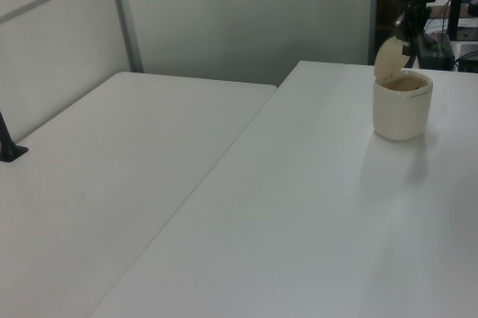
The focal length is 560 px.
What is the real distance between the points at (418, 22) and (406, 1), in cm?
7.2
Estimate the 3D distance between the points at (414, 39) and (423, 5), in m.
0.07
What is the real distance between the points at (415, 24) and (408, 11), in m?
0.04
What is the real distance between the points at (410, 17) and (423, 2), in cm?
3.9
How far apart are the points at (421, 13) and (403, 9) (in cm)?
5.1
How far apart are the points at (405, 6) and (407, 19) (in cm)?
2.8
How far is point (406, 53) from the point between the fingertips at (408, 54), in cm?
1.4
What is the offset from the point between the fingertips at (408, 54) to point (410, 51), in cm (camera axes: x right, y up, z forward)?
0.0, 0.2, -1.4
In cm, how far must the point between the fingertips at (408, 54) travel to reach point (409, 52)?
1.5
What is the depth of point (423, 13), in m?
1.21
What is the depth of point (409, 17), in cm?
118.8
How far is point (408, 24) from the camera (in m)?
1.21
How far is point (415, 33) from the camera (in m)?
1.23
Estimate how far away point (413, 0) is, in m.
1.16
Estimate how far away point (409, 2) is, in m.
1.17
